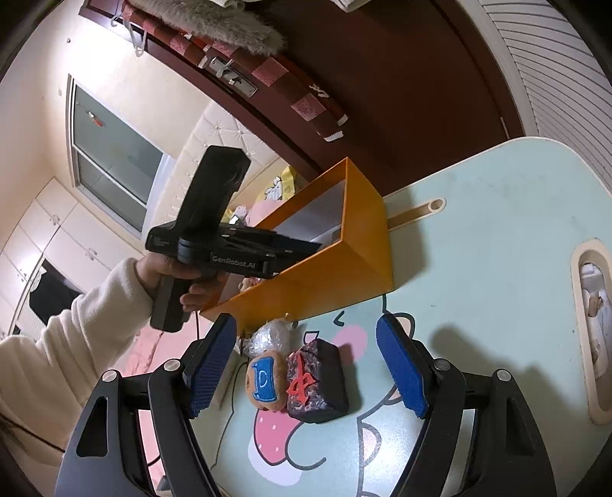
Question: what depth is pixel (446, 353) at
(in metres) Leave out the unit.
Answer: 0.111

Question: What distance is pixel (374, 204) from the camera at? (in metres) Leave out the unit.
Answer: 0.211

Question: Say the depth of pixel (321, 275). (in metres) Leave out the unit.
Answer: 0.171

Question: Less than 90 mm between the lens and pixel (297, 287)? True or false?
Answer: false

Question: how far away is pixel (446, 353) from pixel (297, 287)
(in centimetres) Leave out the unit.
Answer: 12.1

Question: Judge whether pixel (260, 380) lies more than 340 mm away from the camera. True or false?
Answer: false

